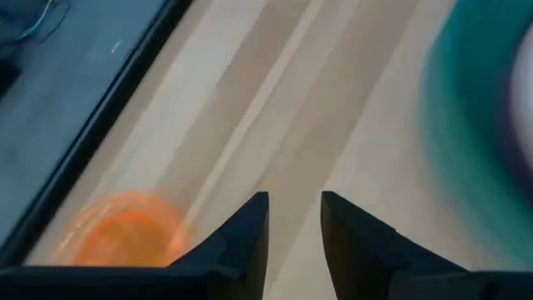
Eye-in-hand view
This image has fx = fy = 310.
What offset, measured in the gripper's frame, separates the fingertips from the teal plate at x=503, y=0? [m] right 0.140 m, up 0.077 m and forward 0.120 m
